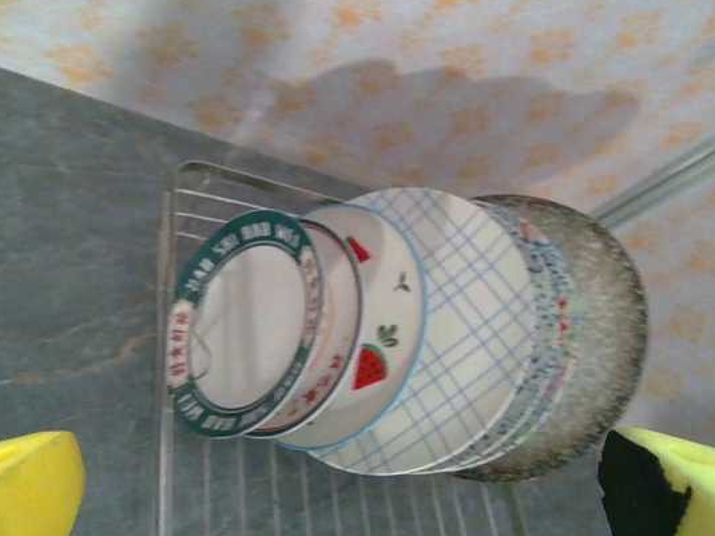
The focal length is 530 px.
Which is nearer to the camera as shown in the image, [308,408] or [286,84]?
[308,408]

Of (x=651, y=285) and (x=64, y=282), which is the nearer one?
(x=64, y=282)

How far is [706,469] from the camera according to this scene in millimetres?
76

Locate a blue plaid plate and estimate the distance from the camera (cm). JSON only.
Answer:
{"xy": [473, 314], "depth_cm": 42.7}

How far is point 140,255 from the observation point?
0.49 metres

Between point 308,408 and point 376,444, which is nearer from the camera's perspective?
point 308,408

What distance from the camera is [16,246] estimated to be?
1.404 ft

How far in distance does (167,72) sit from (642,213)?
2.341 feet

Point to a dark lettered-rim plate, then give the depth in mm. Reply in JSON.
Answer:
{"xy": [245, 328], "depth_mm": 411}

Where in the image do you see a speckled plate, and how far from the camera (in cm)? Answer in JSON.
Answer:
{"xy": [592, 314], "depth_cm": 44.0}

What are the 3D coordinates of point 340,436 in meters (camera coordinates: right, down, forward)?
(-0.013, 0.123, 0.383)

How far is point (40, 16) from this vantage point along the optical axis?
18.15 inches

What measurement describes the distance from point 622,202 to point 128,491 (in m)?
0.79

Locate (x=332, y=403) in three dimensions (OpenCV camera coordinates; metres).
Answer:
(-0.020, 0.104, 0.405)

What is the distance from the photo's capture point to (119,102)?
21.86 inches

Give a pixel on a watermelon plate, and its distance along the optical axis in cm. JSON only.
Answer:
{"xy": [384, 342], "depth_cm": 40.2}

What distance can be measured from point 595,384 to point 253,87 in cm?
44.2

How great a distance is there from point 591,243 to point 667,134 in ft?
1.24

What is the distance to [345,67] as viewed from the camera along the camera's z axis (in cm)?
56.2

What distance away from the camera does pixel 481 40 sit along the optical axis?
0.56m

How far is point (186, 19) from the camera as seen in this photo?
486 millimetres
